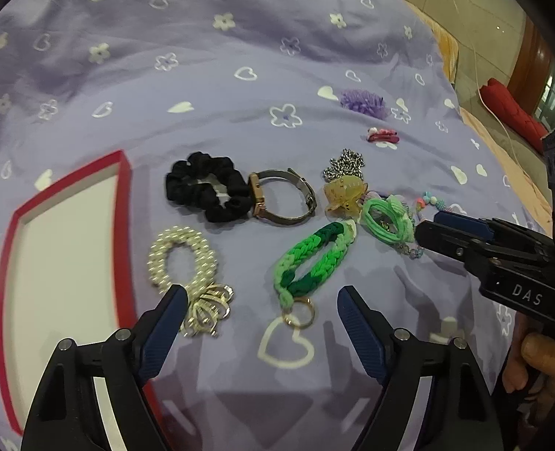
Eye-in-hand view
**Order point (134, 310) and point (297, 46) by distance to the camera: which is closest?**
point (134, 310)

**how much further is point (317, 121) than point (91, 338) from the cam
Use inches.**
roughly 6.5 inches

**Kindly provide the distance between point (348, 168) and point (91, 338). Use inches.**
roughly 11.8 inches

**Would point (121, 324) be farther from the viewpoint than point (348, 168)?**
nope

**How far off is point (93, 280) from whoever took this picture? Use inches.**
roughly 5.7 inches

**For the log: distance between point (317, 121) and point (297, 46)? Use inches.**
roughly 9.4 inches

